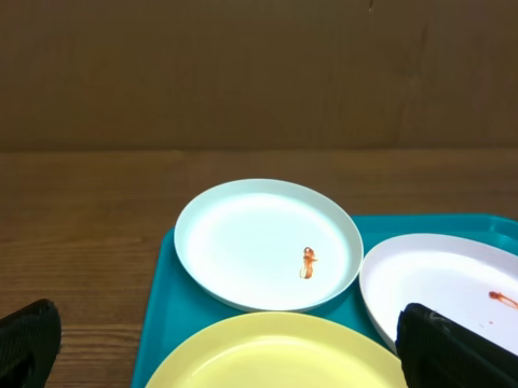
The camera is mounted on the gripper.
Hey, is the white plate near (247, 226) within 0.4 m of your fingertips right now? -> Yes
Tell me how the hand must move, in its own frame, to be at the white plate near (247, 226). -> Right: 0.020 m; down: 0.131 m; forward: 0.264 m
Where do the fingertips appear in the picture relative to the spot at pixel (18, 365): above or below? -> Above
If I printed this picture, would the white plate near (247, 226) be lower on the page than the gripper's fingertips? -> No
